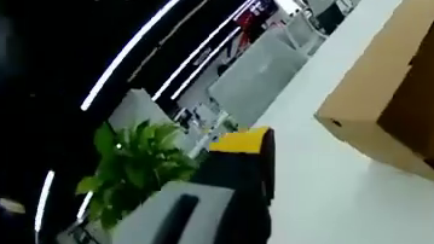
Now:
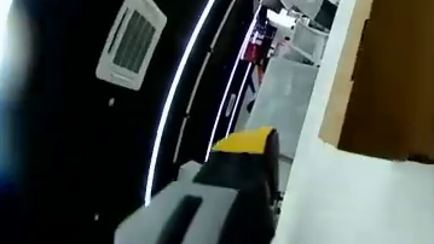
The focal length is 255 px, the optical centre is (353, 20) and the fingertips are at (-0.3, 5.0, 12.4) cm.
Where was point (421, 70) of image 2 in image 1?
out of view
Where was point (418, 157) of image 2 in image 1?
[425, 163]
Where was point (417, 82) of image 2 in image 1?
out of view
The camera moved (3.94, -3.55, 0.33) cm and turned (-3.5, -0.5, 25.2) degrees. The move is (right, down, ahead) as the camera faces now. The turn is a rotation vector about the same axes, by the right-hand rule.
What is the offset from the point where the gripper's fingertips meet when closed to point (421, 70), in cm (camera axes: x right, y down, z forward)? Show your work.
Same point in image 1: out of view, so can't triangulate
Depth by eye: about 16.2 cm
Right of the camera: about 4.5 cm
Down from the camera: about 3.3 cm
From the fingertips = (right, down, depth) - fingertips = (4.5, 3.3, 16.2) - (-0.3, 5.0, 12.4) = (4.8, -1.7, 3.8) cm
If I closed now, would that point be between the fingertips? no
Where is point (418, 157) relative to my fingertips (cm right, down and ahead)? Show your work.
Same point in image 1: (425, 163)
Lens distortion: too large to triangulate
Depth by eye: about 14.0 cm
Right of the camera: about 4.1 cm
Down from the camera: about 8.7 cm
From the fingertips = (right, down, depth) - fingertips = (4.1, 8.7, 14.0) - (-0.3, 5.0, 12.4) = (4.4, 3.7, 1.6) cm
If I closed now, would that point be between the fingertips? no
